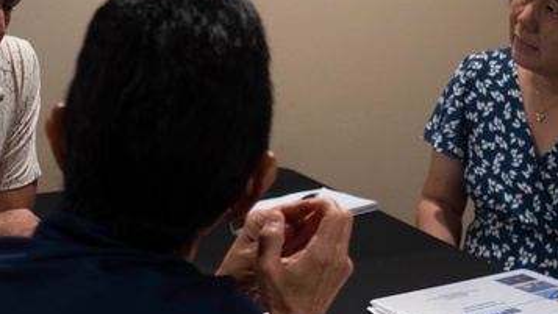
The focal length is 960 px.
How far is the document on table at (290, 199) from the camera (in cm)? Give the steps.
Endpoints: (257, 201), (377, 205)
Actual span ≈ 29.8 cm
Span in the image = √((377 - 257)² + (205 - 201)²) = 120 px
Distance from the camera = focal length · actual span / span in the image = 960 · 29.8 / 120 = 238.4 cm
